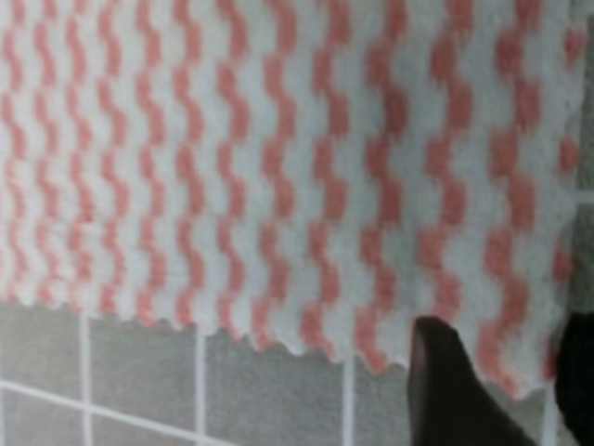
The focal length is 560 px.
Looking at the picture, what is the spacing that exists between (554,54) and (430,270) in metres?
0.053

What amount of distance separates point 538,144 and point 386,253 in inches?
1.63

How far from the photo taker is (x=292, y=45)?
0.145 metres

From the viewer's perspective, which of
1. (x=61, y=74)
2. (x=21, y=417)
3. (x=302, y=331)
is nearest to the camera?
(x=302, y=331)

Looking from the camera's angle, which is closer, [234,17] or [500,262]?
[500,262]

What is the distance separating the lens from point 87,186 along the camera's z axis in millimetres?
182

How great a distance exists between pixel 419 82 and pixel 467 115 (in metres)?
0.014

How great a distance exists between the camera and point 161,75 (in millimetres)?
164

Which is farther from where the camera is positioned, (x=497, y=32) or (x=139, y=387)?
(x=139, y=387)

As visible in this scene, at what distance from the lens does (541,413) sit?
0.418ft

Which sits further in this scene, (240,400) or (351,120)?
(240,400)

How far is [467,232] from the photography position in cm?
12.9

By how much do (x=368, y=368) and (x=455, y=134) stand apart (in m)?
0.062

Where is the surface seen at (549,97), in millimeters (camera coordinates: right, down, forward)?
(55, -30, 119)

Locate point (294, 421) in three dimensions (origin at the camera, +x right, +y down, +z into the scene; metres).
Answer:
(0.002, 0.051, 0.159)

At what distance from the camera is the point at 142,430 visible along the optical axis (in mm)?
186

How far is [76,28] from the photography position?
0.178 metres

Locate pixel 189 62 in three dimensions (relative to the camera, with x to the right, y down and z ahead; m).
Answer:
(-0.027, -0.049, 0.160)

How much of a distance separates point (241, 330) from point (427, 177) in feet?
0.221

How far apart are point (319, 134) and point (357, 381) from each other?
0.065 meters

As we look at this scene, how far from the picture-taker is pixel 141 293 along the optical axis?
0.176 metres

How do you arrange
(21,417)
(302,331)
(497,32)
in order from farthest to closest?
(21,417)
(302,331)
(497,32)

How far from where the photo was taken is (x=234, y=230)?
0.158 metres
